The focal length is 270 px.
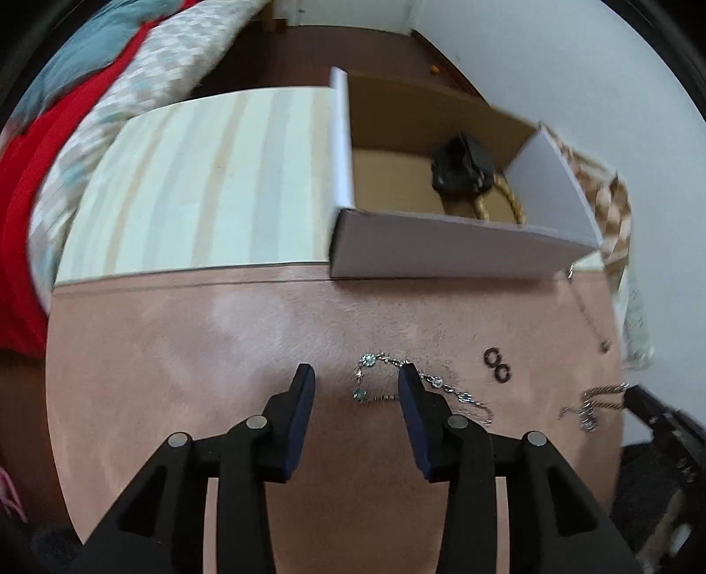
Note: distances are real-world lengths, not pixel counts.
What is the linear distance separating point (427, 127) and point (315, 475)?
249 mm

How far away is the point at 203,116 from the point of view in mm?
187

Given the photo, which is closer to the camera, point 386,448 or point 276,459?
point 276,459

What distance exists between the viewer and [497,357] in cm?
16.3

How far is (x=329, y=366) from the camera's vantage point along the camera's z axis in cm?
14.6

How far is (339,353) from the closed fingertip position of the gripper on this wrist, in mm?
21

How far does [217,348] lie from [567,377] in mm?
263

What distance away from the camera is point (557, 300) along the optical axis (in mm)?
190

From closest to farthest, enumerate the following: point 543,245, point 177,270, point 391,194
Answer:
point 543,245, point 177,270, point 391,194

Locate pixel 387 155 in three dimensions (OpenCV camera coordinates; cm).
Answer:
(2.6, -11.7, 19.7)

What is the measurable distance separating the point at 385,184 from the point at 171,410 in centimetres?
20.9

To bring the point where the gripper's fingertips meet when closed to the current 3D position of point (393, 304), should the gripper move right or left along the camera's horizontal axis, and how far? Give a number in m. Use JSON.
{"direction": "right", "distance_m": 0.023}

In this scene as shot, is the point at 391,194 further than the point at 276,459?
Yes

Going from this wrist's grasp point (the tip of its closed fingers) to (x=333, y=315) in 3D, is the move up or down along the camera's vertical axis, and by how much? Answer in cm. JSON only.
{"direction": "up", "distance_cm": 2.6}

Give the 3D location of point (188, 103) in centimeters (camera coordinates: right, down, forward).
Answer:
(-17.9, -21.2, 19.1)

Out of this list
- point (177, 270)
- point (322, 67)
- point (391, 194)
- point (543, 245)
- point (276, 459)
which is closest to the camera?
point (276, 459)

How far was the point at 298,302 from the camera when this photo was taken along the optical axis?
15.3 cm

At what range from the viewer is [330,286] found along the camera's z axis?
6.26 inches

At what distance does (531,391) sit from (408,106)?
0.226m

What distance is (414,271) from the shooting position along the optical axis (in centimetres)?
15.7

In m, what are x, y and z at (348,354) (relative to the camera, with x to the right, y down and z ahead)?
(-0.004, 0.031, 0.149)

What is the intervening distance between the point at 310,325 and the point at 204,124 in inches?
8.46

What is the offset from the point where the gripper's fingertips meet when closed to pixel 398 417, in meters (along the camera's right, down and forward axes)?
(0.025, 0.032, 0.013)

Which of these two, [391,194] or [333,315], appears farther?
[391,194]

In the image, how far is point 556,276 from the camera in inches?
7.78

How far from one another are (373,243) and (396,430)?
103 mm

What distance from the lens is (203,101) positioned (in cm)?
19.4
